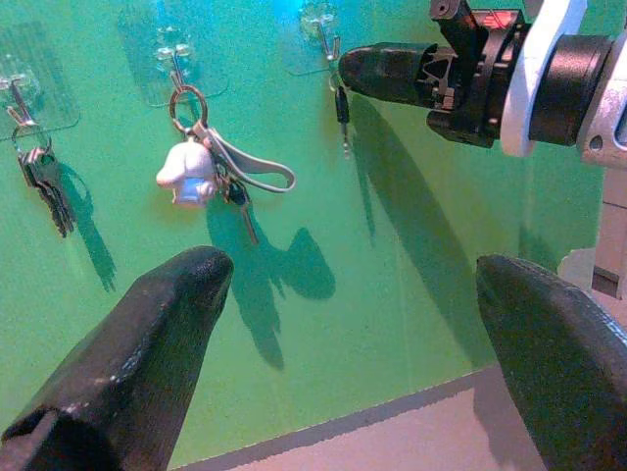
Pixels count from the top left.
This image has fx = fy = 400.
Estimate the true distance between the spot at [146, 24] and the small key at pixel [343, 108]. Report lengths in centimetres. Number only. 12.3
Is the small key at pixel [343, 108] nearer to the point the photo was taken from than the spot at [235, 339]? yes
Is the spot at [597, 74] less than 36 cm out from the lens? yes
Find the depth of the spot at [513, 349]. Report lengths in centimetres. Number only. 8.4
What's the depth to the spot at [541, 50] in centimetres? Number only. 16.2
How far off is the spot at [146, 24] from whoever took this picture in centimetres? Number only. 22.2
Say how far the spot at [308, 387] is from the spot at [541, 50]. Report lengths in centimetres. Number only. 28.1
